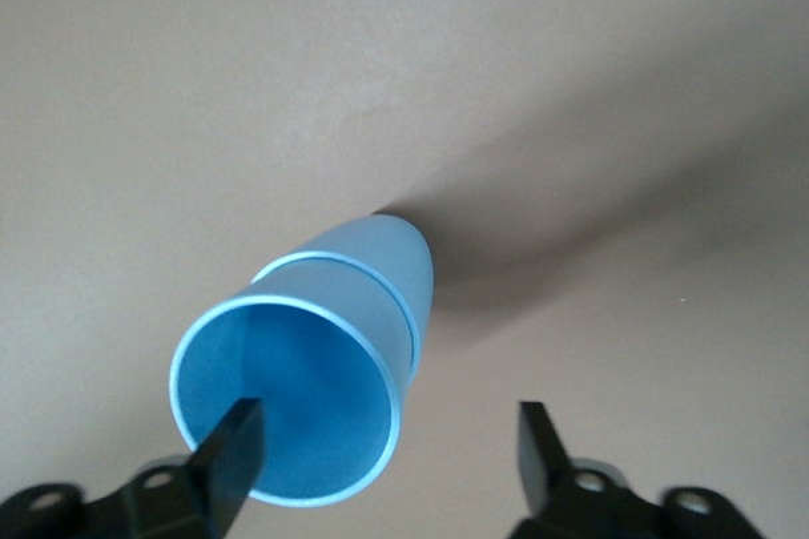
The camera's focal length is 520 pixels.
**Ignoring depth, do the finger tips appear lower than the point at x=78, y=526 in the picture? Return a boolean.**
false

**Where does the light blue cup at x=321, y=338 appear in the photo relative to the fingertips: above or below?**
above

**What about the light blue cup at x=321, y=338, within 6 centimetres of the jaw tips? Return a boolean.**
false

